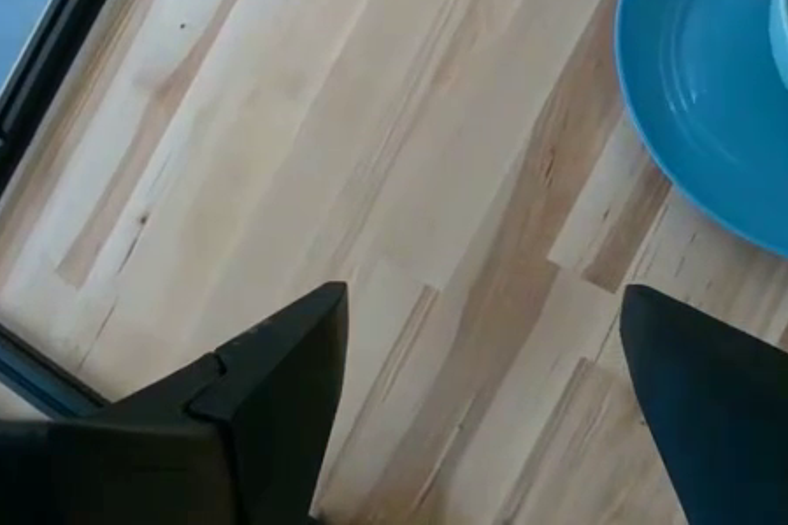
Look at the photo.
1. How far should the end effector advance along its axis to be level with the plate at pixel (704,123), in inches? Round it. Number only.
9
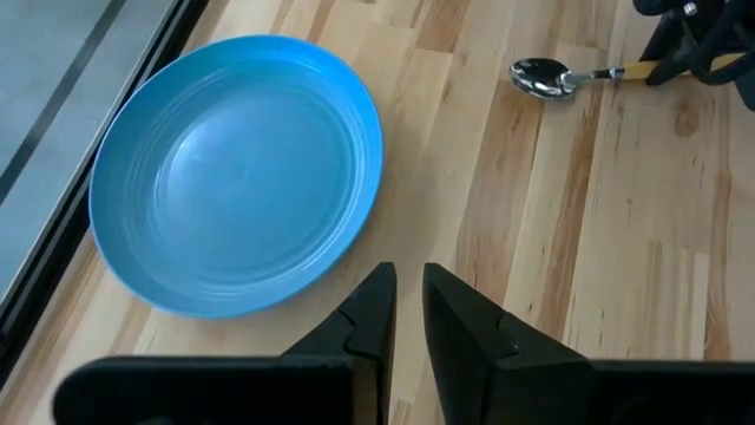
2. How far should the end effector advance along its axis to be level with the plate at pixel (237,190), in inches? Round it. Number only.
9
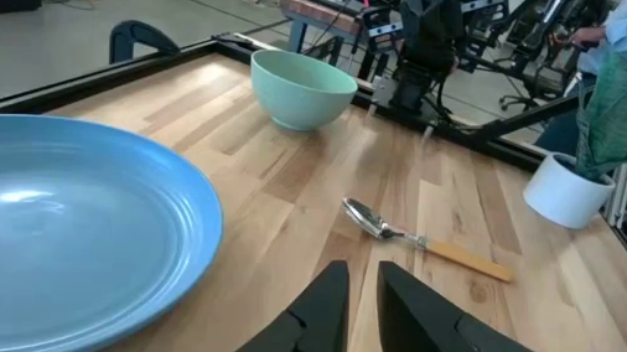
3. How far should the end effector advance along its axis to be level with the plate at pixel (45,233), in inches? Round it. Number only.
7
